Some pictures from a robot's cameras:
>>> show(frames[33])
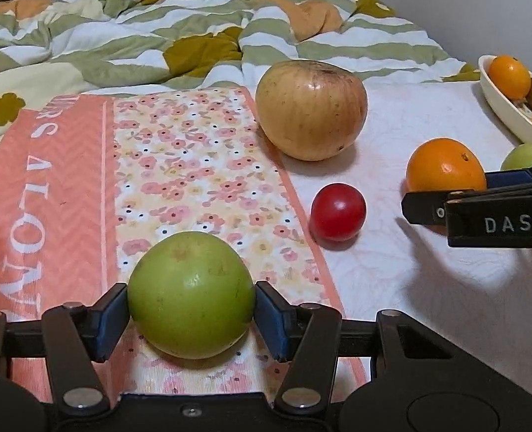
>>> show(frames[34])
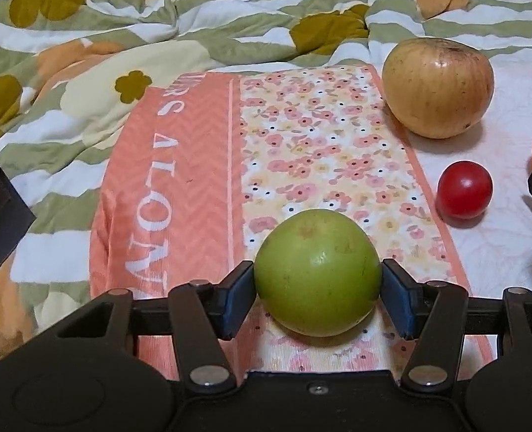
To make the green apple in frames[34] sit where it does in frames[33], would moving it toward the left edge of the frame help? yes
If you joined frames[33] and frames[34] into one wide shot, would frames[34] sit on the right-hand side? no
